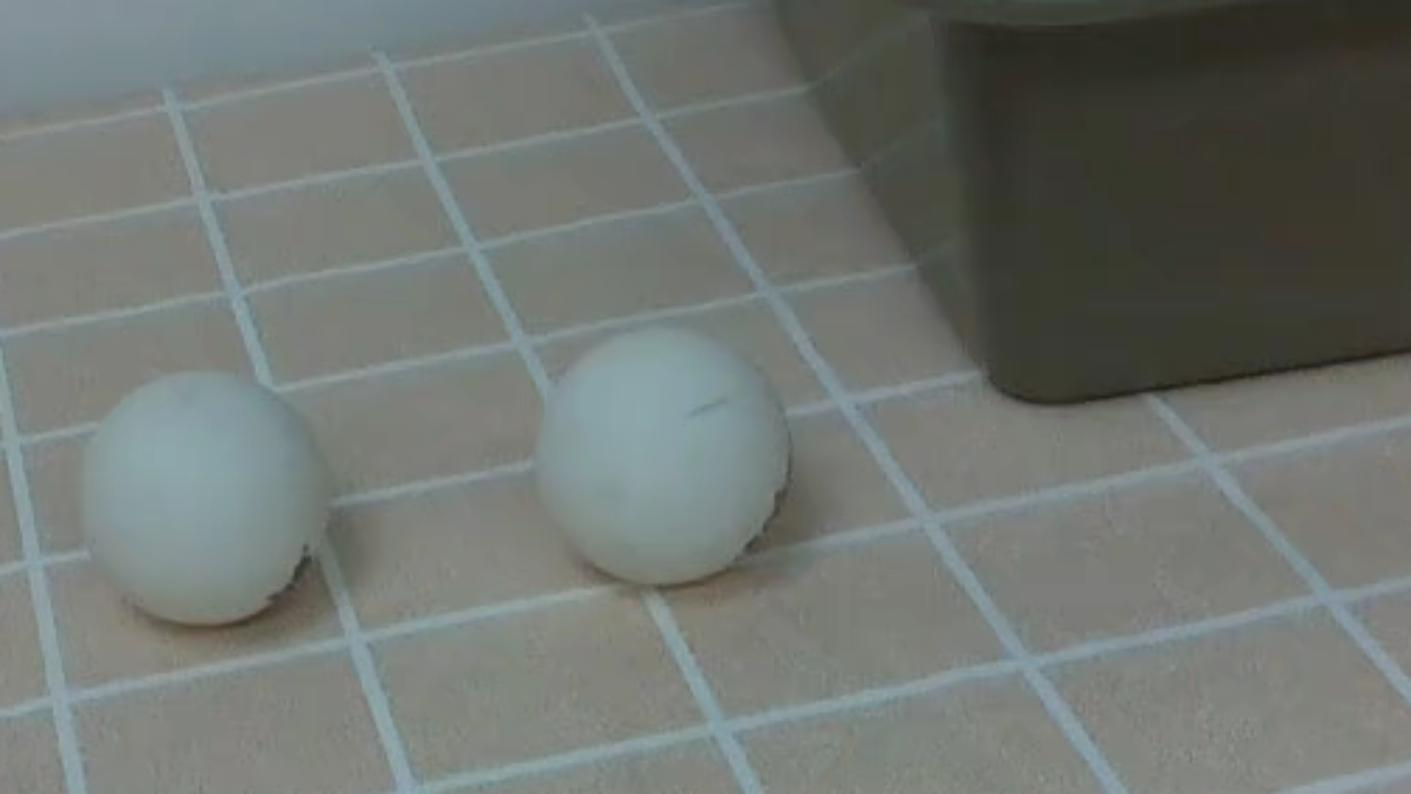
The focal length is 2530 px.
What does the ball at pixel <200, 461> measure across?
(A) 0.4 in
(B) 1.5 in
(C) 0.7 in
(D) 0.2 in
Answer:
B
